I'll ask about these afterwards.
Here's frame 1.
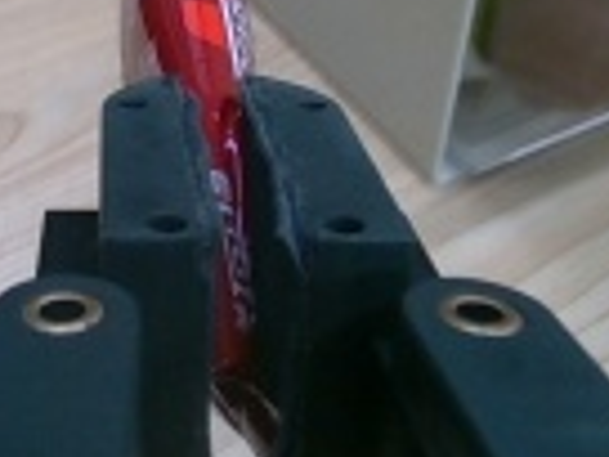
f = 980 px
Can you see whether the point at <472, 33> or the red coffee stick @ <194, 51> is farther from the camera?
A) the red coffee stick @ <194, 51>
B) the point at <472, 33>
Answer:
B
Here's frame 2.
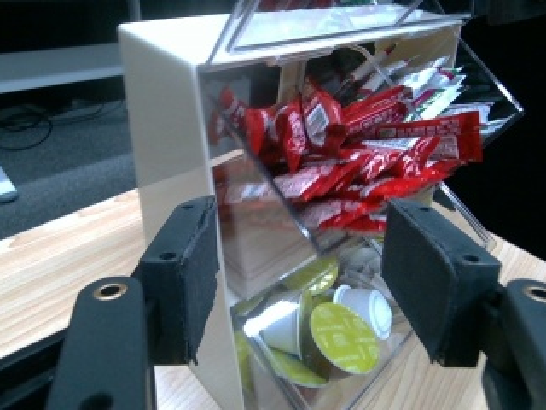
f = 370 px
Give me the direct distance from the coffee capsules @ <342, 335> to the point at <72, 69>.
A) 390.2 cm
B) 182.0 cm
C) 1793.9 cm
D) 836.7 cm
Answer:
B
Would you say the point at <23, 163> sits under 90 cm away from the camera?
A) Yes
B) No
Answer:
B
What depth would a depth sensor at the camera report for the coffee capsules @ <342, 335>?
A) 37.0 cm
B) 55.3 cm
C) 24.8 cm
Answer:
C
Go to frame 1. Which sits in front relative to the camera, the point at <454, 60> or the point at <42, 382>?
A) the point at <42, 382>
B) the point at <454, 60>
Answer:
A
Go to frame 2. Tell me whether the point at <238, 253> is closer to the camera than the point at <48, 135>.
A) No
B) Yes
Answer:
B
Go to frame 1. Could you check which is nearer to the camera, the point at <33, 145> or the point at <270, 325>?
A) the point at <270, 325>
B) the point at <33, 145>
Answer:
A
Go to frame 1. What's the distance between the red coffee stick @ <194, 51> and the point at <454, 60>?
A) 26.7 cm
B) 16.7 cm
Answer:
B
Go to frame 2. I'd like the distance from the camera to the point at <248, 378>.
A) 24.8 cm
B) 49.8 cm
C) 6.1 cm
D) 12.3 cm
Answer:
A
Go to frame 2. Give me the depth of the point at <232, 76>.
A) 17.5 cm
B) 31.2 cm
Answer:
A
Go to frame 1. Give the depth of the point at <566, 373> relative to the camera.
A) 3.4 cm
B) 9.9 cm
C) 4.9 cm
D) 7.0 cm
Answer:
D
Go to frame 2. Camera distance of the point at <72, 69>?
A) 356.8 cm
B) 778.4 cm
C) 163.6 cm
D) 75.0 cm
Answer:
C
